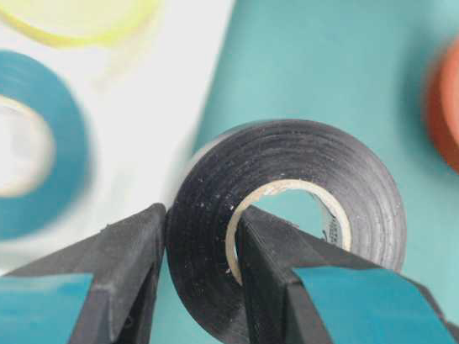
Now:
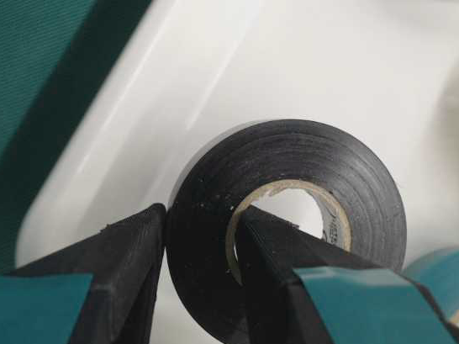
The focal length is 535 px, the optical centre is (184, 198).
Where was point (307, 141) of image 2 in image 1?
moved
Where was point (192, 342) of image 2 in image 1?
out of view
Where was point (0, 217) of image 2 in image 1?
out of view
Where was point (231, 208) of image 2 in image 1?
moved
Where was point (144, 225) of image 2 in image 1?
on the gripper
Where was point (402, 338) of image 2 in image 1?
on the gripper
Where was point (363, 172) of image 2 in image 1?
moved
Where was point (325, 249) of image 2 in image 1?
on the gripper
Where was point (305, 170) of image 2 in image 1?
moved
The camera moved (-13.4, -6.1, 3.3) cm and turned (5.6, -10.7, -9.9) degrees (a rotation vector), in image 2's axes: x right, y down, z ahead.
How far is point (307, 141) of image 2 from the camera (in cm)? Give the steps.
In image 1: it moved, so can't triangulate
Depth ≈ 14.3 cm
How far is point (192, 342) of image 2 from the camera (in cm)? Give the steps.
In image 1: out of view, so can't triangulate
Depth ≈ 19.9 cm
